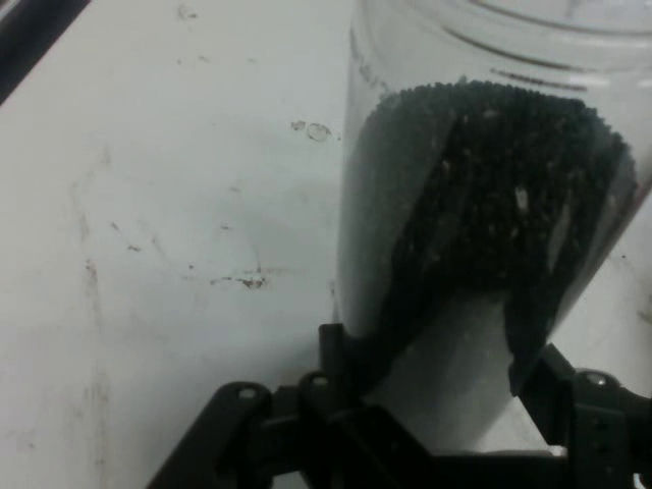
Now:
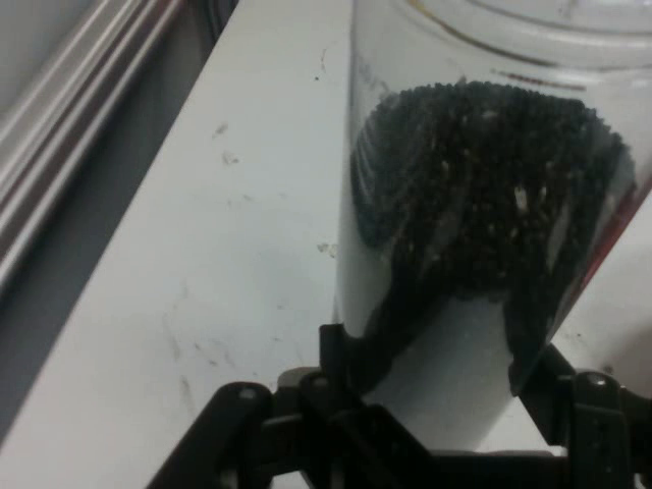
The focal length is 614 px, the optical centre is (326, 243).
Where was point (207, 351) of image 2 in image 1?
[128, 234]
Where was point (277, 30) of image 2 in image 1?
out of view
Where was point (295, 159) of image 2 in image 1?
[272, 22]
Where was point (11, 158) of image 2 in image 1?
out of view
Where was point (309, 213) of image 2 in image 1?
[283, 84]
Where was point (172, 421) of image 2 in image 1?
[68, 317]
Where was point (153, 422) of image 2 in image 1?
[40, 316]
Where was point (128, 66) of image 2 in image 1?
out of view
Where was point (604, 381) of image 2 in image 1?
on the gripper
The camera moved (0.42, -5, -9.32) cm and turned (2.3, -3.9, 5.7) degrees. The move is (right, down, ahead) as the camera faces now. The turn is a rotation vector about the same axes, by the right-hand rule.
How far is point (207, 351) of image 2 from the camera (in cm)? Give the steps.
Match in image 1: (128, 234)
Lens distortion: small
Corrected for the turn = (128, 234) rotated by (-2.3, 3.9, -5.7) degrees = (174, 276)
Disparity in y = 276 − 351 = -75 px
Pixels from centre = 276 − 243 = 33 px
Depth = (focal length × move down − pixels from centre × move ahead) / disparity = (614 × (-5) − 33 × (-9.32)) / (-75) = (-3070 − (-307.56)) / (-75) = -2762.44 / (-75) = 36.8 cm
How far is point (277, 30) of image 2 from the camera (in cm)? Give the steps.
Match in image 1: out of view, so can't triangulate
Depth ≈ 58.6 cm
